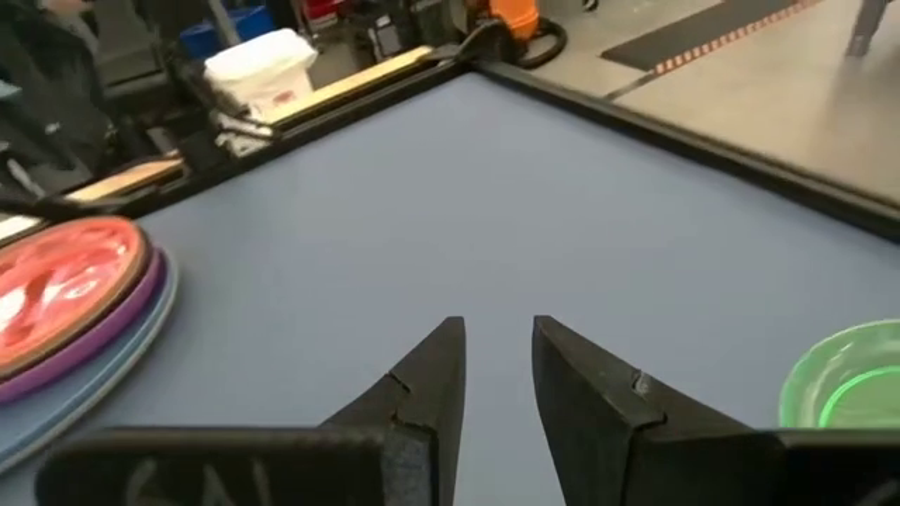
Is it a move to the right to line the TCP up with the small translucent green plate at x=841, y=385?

Yep.

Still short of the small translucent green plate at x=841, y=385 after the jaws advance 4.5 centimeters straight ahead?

Yep.

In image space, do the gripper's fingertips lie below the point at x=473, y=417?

Nope.

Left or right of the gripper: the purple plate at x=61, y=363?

Left.

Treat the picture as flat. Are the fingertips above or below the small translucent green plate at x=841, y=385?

Above.

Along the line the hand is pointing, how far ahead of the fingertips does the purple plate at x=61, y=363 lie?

0.171 meters.

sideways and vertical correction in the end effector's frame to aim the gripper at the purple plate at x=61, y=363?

Left by 0.286 meters, down by 0.126 meters.

